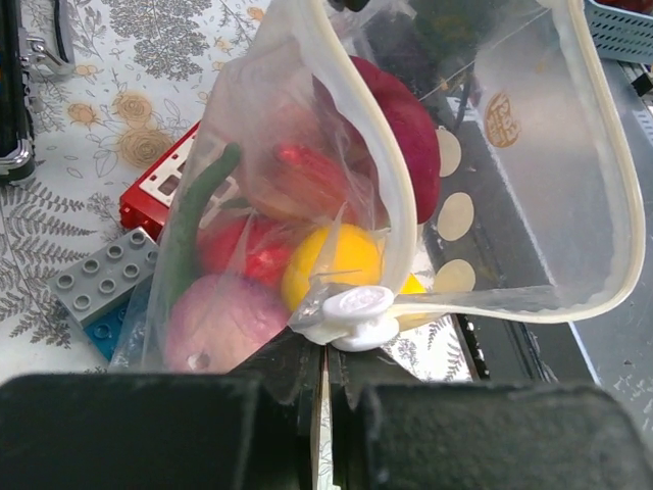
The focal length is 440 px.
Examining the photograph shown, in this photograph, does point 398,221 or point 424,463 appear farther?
point 398,221

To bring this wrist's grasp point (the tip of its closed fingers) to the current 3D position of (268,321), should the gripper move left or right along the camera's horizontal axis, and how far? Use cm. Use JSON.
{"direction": "left", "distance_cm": 2.2}

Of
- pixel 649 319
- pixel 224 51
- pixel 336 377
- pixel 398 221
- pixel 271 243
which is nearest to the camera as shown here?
pixel 336 377

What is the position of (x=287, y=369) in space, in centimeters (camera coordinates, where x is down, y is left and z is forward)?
(2.3, 0.7, 8.3)

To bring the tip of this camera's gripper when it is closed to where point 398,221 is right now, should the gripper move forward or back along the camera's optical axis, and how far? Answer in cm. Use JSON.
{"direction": "back", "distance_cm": 4.1}

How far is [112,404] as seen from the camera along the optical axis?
0.033m

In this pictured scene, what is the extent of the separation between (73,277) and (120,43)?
0.239 meters

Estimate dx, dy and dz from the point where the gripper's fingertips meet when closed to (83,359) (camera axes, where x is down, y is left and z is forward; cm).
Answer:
(5.2, 15.4, 12.8)

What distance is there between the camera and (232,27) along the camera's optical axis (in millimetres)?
446

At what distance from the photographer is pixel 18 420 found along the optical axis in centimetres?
3.2

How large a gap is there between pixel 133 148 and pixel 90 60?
3.67 inches

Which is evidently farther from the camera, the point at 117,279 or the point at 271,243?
the point at 117,279

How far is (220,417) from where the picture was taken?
0.107ft

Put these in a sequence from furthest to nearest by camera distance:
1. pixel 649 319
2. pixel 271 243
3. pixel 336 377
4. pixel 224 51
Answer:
pixel 649 319, pixel 224 51, pixel 271 243, pixel 336 377

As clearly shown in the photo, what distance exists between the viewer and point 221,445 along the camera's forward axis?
3.2 centimetres

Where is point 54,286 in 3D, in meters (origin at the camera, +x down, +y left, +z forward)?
(0.024, 0.158, 0.255)

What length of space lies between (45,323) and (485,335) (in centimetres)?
34.6

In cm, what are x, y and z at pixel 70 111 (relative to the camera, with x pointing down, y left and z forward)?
(-10.5, 20.1, 34.5)

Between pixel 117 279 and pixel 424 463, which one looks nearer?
pixel 424 463

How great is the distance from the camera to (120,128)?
0.355 meters

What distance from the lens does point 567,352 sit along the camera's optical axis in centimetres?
41.8

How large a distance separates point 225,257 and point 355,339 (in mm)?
103

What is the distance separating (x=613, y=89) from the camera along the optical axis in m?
0.688

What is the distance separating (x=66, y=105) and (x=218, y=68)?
0.137 metres

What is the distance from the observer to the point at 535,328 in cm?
41.8

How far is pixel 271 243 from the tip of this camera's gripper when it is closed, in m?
0.032

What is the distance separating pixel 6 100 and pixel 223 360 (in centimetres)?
24.2
